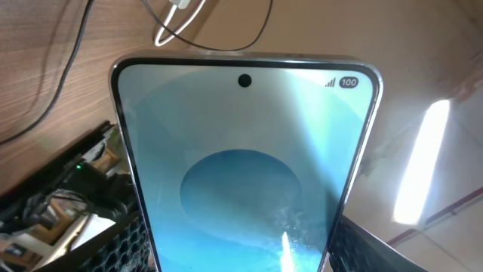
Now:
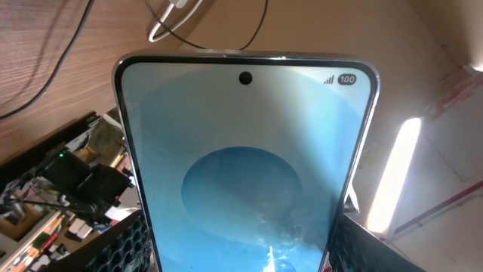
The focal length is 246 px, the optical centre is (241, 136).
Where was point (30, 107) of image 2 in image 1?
[41, 124]
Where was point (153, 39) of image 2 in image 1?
[159, 43]
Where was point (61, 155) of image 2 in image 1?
[78, 166]
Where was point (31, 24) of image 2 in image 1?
[27, 43]
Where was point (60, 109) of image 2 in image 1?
[73, 123]
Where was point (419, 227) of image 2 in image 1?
[453, 216]
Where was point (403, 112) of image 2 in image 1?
[429, 94]
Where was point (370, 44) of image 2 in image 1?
[388, 27]
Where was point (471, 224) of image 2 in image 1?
out of view
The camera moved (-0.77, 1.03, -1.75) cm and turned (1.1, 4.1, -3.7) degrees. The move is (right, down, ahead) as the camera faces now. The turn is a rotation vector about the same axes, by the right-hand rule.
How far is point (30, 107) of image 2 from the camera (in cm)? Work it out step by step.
Same point in image 1: (41, 124)
Lens distortion: small
With the camera's turn undone = (41, 124) rotated by (-1.1, -4.1, 3.7) degrees = (11, 114)
Disparity in x = 11 - 30 = -19 px
Pixels from centre = 11 - 241 = -230 px
Depth = (focal length * move right - pixels from centre * move ahead) / disparity = (246 * (-0.77) - (-230) * (-1.75)) / (-19) = (-189.42 - 402.5) / (-19) = -591.92 / (-19) = 31.2 cm
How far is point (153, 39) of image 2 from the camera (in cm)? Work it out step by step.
Same point in image 1: (159, 43)
Lens distortion: small
With the camera's turn undone = (159, 43) rotated by (-1.1, -4.1, 3.7) degrees = (146, 40)
Disparity in x = 146 - 153 = -7 px, too small to triangulate
Depth by eye ≈ 52.2 cm
